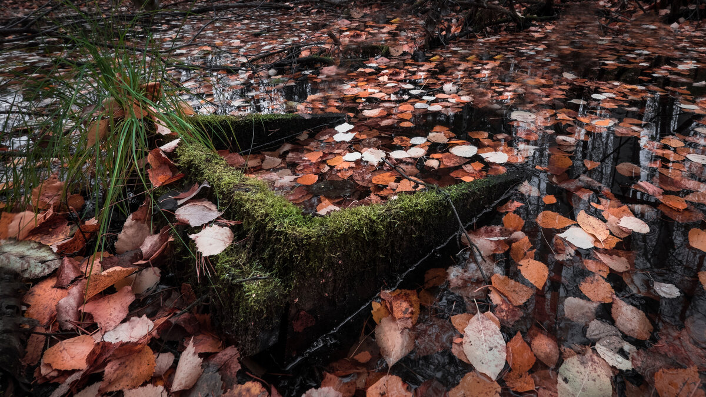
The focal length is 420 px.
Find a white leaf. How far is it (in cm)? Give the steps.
Location: (484, 345)
Edges: (476, 313), (495, 379)
Apparent size = √((495 - 476)² + (379 - 313)²) = 69 px
Real size ≈ 6.9 cm
Depth = focal length × real size / apparent size = 420 × 6.9 / 69 = 42.0 cm
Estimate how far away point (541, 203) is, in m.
0.629
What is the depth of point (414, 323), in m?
0.476
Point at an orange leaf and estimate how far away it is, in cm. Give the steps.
Location: (127, 368)
Edges: (99, 389), (151, 351)
Apparent size = √((151 - 99)² + (389 - 351)²) = 64 px
Real size ≈ 5.9 cm
Depth = focal length × real size / apparent size = 420 × 5.9 / 64 = 38.7 cm
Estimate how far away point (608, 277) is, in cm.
51.3
